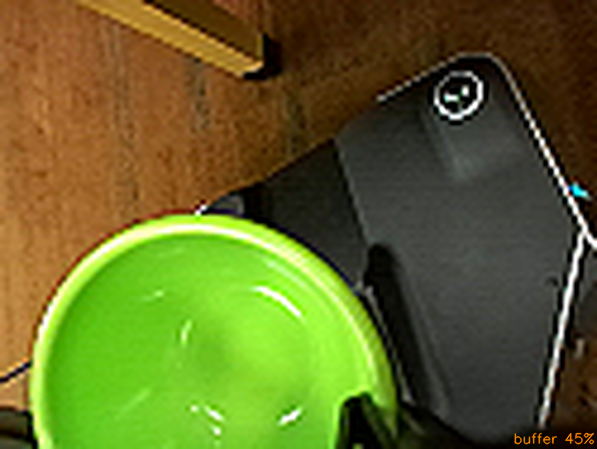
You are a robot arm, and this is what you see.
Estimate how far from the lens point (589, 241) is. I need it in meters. Point (589, 241) is at a depth of 0.404 metres.
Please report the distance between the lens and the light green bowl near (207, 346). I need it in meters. As far as I can tell, the light green bowl near (207, 346) is 0.167 metres from the camera.
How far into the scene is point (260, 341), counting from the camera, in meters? Point (260, 341) is at a depth of 0.163 metres.
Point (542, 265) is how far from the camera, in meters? The depth of point (542, 265) is 0.425 metres.
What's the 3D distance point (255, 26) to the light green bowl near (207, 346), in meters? The estimated distance from the light green bowl near (207, 346) to point (255, 26) is 0.991 metres.
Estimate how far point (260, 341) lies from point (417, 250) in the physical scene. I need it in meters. Measured point to point, point (417, 250) and point (260, 341) are 0.374 metres apart.
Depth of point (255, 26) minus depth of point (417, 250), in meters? The depth offset of point (255, 26) relative to point (417, 250) is 0.509 metres.
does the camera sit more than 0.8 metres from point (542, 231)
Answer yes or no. no
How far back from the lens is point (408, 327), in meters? Seen from the camera, point (408, 327) lies at a depth of 0.482 metres.
